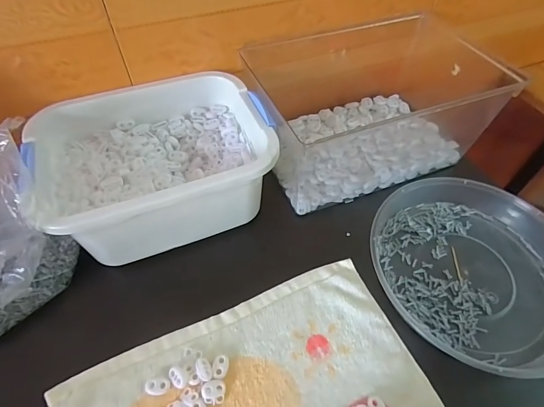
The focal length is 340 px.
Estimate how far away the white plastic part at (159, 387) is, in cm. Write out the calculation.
Endpoints: (144, 386), (170, 386)
Actual size ≈ 2.4 cm
Apparent size = 170 - 144 = 26 px
Distance = focal length · actual size / apparent size = 340 · 2.4 / 26 = 31.4 cm
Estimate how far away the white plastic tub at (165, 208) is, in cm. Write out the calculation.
Endpoints: (46, 221), (273, 165)
Actual size ≈ 28.0 cm
Apparent size = √((273 - 46)² + (221 - 165)²) = 234 px
Distance = focal length · actual size / apparent size = 340 · 28.0 / 234 = 40.7 cm
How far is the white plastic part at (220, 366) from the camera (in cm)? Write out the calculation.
Endpoints: (220, 354), (220, 379)
Actual size ≈ 2.4 cm
Apparent size = 379 - 354 = 25 px
Distance = focal length · actual size / apparent size = 340 · 2.4 / 25 = 32.6 cm
